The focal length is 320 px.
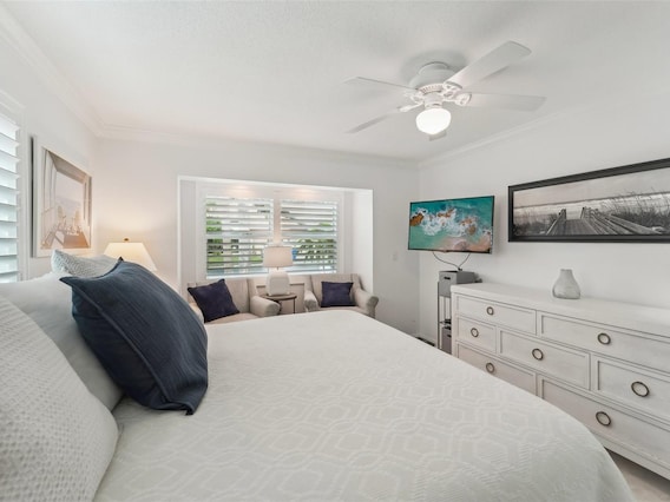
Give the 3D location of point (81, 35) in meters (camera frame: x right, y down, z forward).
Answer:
(-1.34, -1.14, 1.74)

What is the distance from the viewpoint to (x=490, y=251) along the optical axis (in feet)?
10.4

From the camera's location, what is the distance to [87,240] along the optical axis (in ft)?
9.23

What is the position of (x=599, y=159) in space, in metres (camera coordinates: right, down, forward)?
(2.11, -0.73, 2.55)

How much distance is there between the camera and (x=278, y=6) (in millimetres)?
1502

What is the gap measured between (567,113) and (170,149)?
12.1ft

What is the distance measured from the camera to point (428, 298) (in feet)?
14.4

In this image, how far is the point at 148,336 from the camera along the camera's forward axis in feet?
3.42

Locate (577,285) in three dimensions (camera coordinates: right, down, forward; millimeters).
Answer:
(1872, 268, 2478)

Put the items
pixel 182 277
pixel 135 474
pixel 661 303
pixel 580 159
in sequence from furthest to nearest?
pixel 182 277
pixel 580 159
pixel 661 303
pixel 135 474

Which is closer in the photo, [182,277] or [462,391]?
[462,391]

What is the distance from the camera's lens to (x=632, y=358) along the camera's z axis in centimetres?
188

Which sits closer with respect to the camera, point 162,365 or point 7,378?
point 7,378

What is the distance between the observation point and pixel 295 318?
2.24 m

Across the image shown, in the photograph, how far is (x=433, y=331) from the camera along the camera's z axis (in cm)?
429

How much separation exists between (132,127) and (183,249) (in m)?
1.46

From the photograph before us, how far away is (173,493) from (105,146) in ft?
11.1

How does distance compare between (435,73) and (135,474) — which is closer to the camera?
(135,474)

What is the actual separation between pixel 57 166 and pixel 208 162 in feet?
4.79

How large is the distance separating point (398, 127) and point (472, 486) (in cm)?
290

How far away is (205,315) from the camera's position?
3.53 meters

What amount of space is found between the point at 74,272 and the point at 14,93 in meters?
1.18

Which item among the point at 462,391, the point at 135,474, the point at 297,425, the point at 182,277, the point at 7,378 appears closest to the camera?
the point at 7,378
